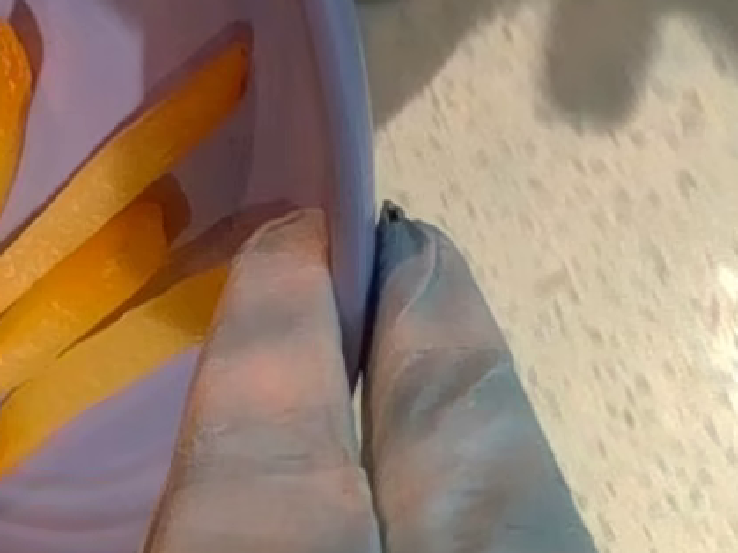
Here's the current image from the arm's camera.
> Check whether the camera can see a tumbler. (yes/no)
no
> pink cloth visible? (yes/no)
no
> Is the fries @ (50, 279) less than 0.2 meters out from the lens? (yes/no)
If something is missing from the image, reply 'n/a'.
yes
